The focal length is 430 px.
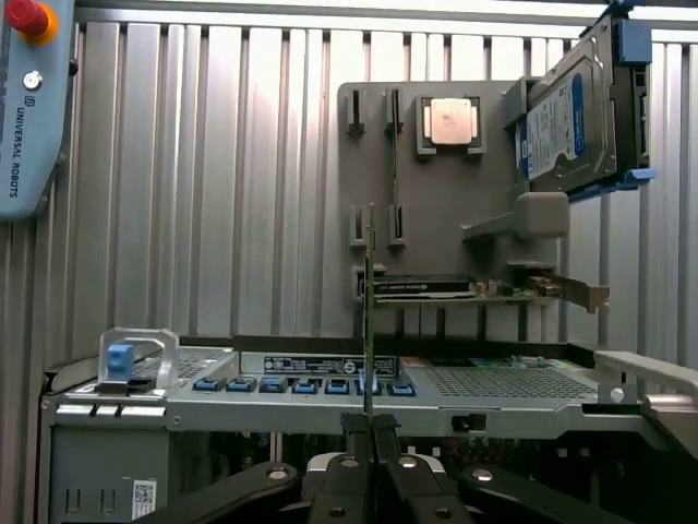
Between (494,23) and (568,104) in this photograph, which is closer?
(568,104)

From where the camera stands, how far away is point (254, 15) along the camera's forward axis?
0.419 metres

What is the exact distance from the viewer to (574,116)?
30.6 centimetres

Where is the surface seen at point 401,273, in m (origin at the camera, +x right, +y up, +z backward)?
(0.051, -0.006, -0.406)

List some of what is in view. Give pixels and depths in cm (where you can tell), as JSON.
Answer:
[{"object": "ram", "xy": [370, 316]}, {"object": "processor chip", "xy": [450, 121], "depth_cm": 39.8}, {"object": "teach pendant", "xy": [27, 109], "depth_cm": 37.3}]

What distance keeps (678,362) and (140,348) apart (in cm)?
50.0

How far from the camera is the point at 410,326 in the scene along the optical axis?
0.414 metres

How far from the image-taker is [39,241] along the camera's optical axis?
40.4cm

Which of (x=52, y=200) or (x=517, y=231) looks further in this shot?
(x=52, y=200)

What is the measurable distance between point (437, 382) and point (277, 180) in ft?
0.781

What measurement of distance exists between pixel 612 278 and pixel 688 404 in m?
0.187

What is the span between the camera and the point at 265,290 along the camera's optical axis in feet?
1.344

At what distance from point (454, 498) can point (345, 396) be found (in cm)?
18.4

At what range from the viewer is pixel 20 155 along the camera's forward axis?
374mm

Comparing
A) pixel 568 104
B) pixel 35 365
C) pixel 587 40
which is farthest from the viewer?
pixel 35 365

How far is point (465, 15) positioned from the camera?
42.4cm

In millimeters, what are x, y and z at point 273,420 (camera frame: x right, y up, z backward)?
(-42, -87, -243)

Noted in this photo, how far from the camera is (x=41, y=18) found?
36.1cm
